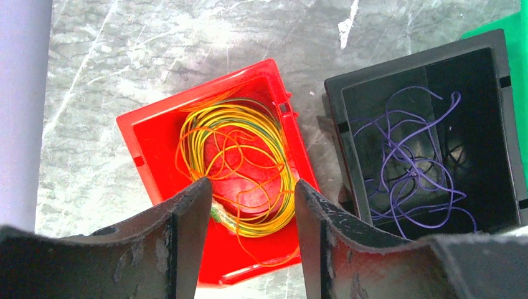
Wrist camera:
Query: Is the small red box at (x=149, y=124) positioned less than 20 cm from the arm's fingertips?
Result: Yes
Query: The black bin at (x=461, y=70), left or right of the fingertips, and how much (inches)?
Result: 6.1 right
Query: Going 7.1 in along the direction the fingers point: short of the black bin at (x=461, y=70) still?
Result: No
